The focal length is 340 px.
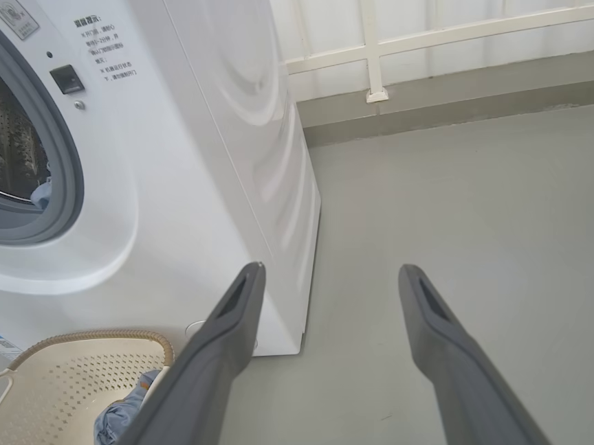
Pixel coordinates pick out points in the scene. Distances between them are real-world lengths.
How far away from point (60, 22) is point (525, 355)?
620 millimetres

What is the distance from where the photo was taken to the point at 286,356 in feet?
1.826

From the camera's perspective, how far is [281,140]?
1.842 ft

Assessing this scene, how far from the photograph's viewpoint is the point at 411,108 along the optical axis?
99.4 cm

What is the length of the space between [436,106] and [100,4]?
0.932 m

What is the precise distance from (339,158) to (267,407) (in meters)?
0.709

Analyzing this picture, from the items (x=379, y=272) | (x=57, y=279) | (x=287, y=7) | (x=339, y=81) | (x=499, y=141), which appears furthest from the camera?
(x=339, y=81)

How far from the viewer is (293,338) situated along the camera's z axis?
19.97 inches

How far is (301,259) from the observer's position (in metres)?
0.609

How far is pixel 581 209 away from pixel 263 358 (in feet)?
2.132

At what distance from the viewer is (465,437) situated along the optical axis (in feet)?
0.209

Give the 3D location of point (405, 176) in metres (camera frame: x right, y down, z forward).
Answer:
(0.277, -0.119, 0.857)

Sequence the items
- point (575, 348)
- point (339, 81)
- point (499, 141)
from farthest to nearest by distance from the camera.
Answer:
1. point (339, 81)
2. point (499, 141)
3. point (575, 348)

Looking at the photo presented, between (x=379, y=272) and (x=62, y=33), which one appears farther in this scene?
(x=379, y=272)

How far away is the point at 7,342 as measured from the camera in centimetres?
61.3

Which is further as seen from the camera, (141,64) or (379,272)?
(379,272)

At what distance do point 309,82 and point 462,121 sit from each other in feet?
1.691

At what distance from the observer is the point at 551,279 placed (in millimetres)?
522

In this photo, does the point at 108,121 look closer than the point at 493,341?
Yes

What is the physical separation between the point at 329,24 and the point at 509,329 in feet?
3.128

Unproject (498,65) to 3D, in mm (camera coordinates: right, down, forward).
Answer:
(668, -522, 1077)

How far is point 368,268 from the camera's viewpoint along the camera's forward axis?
0.651m

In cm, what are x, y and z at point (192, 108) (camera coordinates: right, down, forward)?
(-9.3, -10.3, 31.3)
